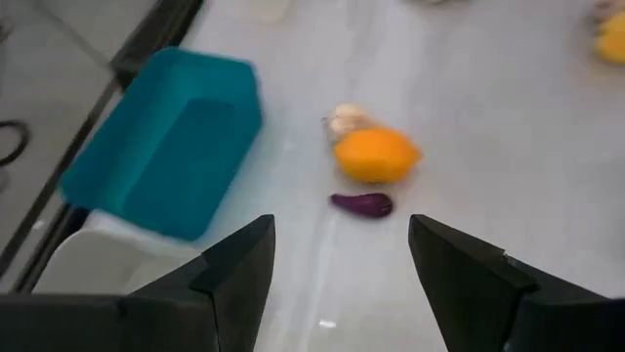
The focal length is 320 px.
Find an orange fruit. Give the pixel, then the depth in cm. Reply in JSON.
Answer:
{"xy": [376, 154], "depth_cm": 27.3}

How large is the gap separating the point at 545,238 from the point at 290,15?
1.310 feet

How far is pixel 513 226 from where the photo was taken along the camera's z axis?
0.271 metres

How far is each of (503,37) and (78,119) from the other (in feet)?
6.431

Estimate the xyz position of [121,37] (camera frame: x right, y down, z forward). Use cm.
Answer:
(-116.5, -85.2, 188.6)

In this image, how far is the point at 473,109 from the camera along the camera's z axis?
1.072ft

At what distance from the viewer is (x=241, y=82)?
333mm

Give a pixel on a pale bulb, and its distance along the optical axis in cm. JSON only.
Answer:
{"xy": [344, 119], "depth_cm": 30.3}

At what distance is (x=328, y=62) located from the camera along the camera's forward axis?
15.30 inches

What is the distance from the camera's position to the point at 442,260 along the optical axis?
0.087 metres

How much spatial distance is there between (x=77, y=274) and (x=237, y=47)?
31.9 centimetres

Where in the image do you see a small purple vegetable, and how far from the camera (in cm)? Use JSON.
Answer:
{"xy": [361, 203], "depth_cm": 28.6}

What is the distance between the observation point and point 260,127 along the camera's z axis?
359 mm

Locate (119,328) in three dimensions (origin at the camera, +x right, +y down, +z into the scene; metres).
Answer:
(-0.023, 0.017, 0.036)

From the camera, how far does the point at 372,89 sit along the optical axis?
35.8 cm

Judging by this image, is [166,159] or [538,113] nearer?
[538,113]

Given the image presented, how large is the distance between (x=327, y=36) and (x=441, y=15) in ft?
0.476

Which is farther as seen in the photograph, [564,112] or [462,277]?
[564,112]

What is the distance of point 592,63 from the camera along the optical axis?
1.074 feet

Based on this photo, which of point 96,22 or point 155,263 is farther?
point 96,22
